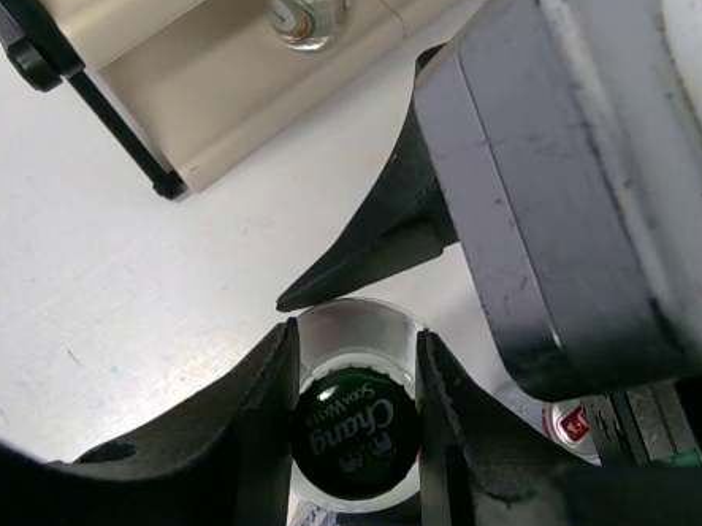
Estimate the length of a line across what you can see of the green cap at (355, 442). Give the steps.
True size ≈ 2.6 cm
Opposite edges: (355, 368), (355, 498)
Size in pixels = 498 − 368 = 130 px
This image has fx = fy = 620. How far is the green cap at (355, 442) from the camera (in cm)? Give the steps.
Distance from the camera = focal length × true size / size in pixels = 620 × 2.6 / 130 = 12.4 cm
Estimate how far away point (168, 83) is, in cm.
50.2
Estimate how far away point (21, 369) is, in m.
0.47
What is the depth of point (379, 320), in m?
0.17
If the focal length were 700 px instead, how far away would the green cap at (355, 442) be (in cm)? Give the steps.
Distance from the camera = focal length × true size / size in pixels = 700 × 2.6 / 130 = 14.0 cm
